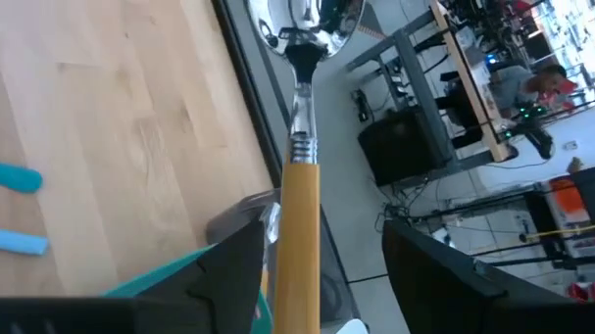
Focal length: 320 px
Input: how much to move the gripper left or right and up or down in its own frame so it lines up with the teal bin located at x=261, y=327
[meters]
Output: It's 0.044 meters left and 0.215 meters down.
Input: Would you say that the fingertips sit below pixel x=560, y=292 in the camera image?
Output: No.
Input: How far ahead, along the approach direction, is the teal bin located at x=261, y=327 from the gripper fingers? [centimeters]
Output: Still 16.9 centimeters.
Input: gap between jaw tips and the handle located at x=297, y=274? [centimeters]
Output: That's about 2.0 centimeters.
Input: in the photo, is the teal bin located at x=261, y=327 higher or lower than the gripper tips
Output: The teal bin located at x=261, y=327 is lower in the photo.
